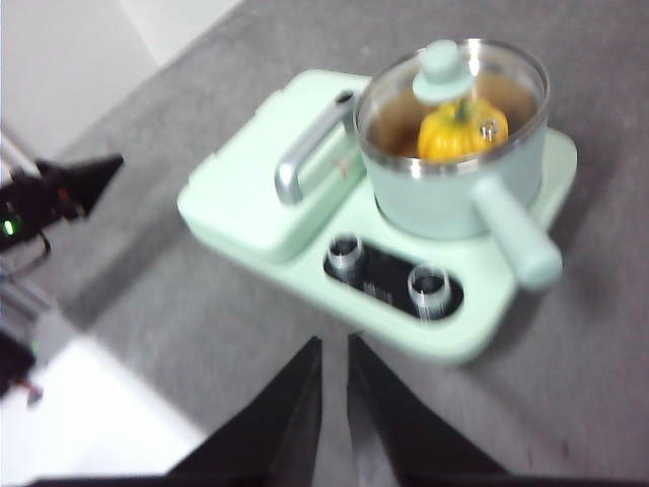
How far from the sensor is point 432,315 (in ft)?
1.175

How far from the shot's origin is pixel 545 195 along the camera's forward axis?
404 mm

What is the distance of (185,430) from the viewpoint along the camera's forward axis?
0.424 metres

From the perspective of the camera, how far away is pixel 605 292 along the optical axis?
15.38 inches

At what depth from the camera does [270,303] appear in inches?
19.13

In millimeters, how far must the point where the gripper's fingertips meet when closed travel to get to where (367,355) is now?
17

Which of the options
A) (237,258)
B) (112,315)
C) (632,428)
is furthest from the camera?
(112,315)

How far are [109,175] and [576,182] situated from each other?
50.7 centimetres

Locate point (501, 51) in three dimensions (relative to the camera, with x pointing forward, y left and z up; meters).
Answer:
(0.387, -0.142, 0.161)

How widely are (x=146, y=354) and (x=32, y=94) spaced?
1192mm

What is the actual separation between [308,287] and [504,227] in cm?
18.0

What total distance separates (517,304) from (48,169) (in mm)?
491

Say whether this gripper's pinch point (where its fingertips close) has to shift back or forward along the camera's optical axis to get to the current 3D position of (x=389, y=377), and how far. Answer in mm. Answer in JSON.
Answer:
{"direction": "back", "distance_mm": 27}

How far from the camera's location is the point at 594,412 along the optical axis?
0.337 m

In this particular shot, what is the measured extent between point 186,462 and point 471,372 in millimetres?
347

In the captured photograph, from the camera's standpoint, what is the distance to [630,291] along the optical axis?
38.5cm

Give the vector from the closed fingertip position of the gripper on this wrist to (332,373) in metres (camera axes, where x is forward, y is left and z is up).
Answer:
(0.293, 0.002, -0.091)

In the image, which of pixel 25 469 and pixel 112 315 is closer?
pixel 25 469

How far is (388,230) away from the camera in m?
0.428

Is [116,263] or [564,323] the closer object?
[564,323]

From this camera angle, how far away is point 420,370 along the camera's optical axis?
394 millimetres

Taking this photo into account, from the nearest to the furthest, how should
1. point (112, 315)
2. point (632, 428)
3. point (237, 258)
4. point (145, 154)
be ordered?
1. point (632, 428)
2. point (237, 258)
3. point (112, 315)
4. point (145, 154)

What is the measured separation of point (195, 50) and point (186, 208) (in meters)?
0.600

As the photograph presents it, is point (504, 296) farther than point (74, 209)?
No

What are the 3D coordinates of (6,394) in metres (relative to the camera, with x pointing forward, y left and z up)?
(0.511, 0.365, -0.171)

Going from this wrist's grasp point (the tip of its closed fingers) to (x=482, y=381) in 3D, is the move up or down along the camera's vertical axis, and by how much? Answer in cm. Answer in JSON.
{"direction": "down", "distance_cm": 8.4}

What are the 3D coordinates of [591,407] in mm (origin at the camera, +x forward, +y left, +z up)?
(339, -191, -122)
